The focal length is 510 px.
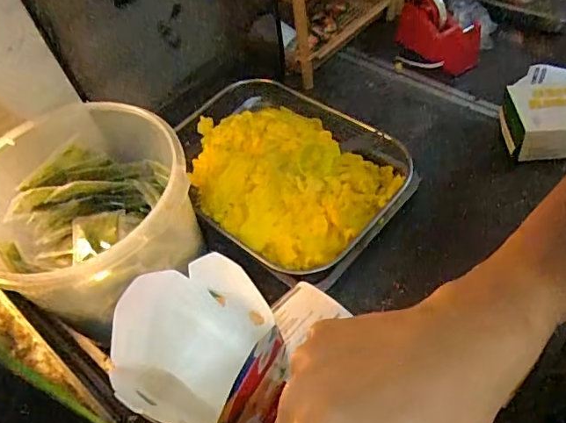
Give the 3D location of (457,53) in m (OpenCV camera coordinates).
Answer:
(0.326, -0.293, 0.942)

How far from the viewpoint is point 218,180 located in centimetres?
74.9

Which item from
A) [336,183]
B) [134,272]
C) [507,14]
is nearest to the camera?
[134,272]

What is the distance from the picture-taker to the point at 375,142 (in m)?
0.741

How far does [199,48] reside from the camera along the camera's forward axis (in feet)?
3.078

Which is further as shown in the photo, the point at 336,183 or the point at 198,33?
the point at 198,33

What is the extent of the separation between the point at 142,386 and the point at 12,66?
525 mm

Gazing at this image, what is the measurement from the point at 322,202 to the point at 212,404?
32.1cm

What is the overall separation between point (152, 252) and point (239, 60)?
50.8 centimetres

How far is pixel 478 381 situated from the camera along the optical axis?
20.6 cm

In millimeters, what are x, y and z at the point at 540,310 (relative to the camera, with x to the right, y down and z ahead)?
(119, 46, 228)

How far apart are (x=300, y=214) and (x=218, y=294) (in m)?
0.252

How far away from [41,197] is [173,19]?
0.411m

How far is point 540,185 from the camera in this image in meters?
0.744

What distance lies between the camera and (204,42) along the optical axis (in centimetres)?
92.7

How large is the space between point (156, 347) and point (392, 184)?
435mm

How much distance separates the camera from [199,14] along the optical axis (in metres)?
0.875

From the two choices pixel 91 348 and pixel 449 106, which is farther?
pixel 449 106

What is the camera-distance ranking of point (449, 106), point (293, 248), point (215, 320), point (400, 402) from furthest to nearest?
point (449, 106), point (293, 248), point (215, 320), point (400, 402)

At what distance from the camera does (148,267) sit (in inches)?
22.64

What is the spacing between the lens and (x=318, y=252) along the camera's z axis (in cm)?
66.4

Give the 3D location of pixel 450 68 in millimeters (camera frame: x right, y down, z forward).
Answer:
(313, -267, 942)

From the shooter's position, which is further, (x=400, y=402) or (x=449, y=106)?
(x=449, y=106)
